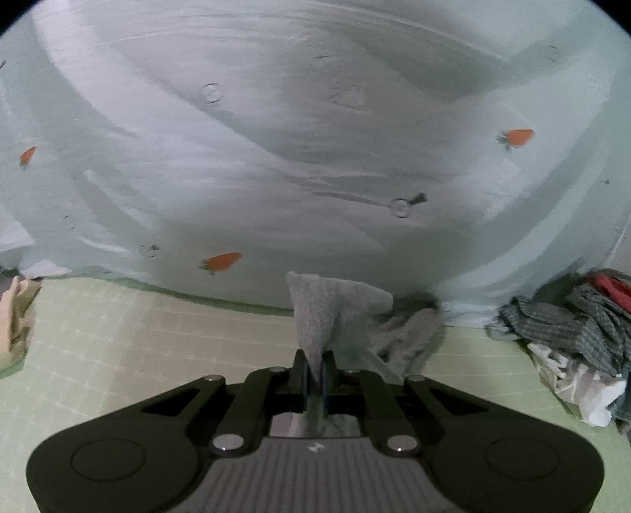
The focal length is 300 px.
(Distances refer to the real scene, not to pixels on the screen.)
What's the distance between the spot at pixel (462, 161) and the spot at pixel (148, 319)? 538 mm
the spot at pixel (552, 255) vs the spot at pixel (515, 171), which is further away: The spot at pixel (552, 255)
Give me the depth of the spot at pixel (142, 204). 359 mm
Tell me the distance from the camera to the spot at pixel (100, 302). 446 mm
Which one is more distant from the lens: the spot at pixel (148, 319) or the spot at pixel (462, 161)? The spot at pixel (148, 319)
